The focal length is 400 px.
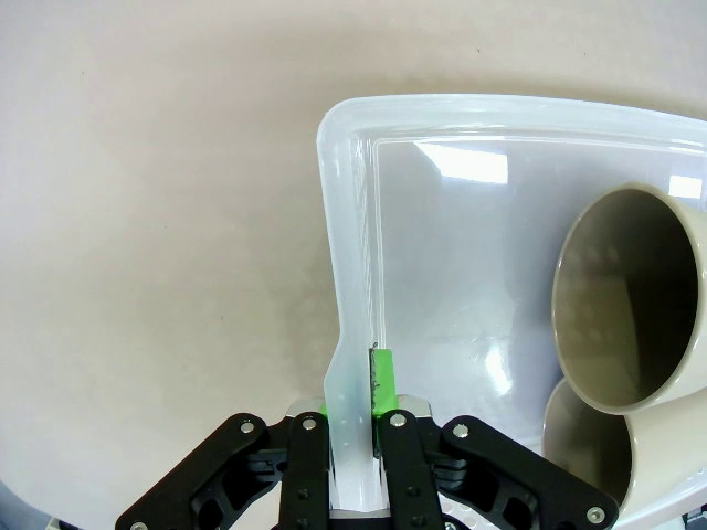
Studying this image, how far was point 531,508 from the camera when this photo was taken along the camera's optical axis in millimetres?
77

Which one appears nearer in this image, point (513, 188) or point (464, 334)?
point (513, 188)

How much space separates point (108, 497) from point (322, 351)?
27.6 cm

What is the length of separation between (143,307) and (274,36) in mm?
149

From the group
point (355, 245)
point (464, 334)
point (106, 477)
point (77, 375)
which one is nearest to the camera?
point (355, 245)

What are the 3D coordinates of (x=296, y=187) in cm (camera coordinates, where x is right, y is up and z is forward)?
(-2.4, 3.6, 16.7)

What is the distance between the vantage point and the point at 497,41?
0.140 metres

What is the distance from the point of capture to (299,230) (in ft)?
0.574

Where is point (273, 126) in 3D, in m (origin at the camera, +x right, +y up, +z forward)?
(-0.033, 0.060, 0.158)

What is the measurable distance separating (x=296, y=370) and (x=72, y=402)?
17.9cm

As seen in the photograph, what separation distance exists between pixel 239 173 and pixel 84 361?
6.44 inches

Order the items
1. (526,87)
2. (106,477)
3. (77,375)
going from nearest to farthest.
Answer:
(526,87), (77,375), (106,477)

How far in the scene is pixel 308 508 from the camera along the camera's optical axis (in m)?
0.079

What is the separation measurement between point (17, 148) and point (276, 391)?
0.205m

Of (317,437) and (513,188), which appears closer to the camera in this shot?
(317,437)

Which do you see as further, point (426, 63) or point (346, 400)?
point (426, 63)

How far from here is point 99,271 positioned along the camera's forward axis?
186mm

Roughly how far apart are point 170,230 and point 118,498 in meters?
0.273

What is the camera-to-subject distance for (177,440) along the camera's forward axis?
0.760 ft

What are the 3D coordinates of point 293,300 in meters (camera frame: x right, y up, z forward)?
(-0.028, -0.014, 0.189)

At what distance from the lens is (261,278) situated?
0.606 ft

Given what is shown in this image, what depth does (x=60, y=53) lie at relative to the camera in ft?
0.460

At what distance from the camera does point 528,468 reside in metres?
0.085
